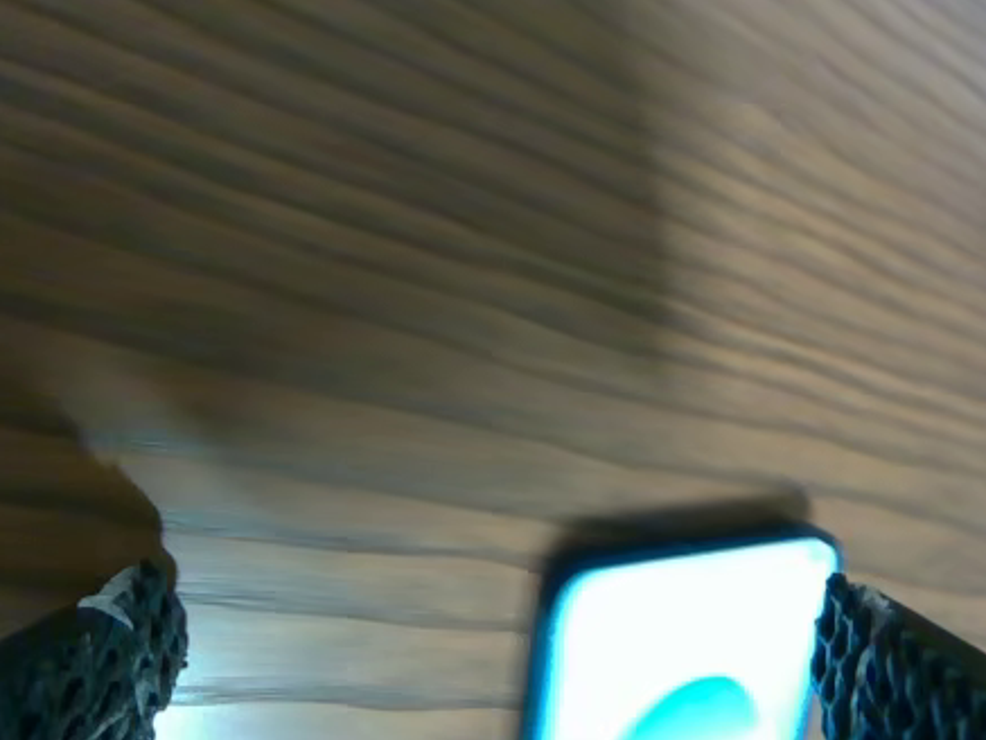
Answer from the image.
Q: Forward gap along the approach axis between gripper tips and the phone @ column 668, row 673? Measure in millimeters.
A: ~29 millimeters.
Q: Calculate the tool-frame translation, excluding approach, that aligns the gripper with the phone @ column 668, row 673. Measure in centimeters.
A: 3.3 centimeters right, 4.2 centimeters down.
